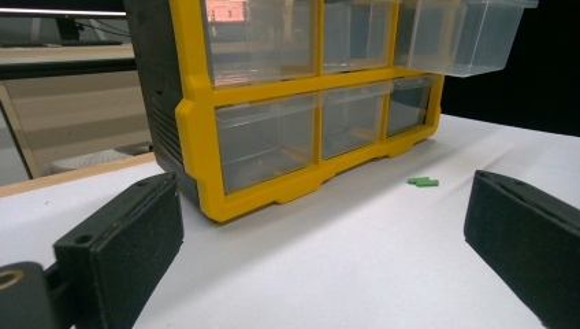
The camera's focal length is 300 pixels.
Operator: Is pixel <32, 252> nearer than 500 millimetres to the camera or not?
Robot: yep
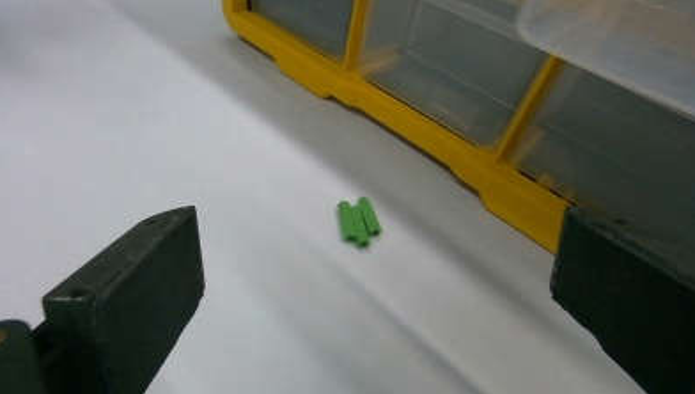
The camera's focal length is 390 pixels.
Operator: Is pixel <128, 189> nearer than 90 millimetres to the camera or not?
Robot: nope
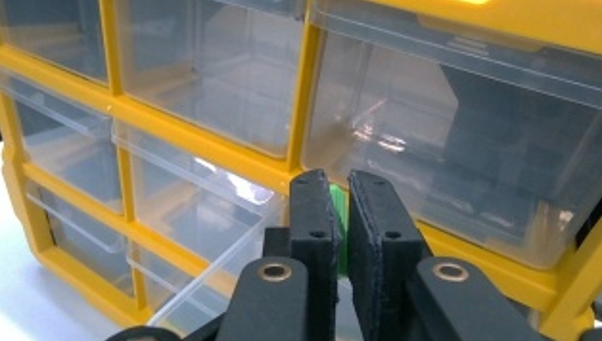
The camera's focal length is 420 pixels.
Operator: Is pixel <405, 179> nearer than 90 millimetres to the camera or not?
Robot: nope
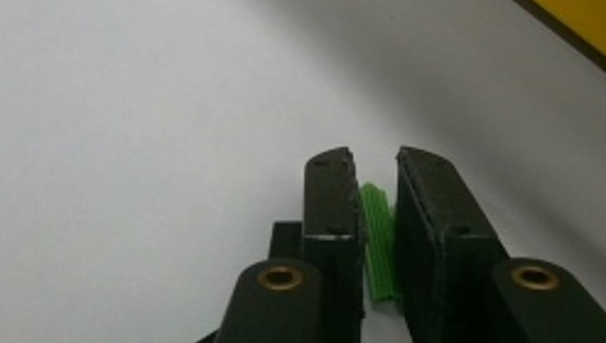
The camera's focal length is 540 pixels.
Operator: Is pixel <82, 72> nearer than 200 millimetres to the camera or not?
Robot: yep
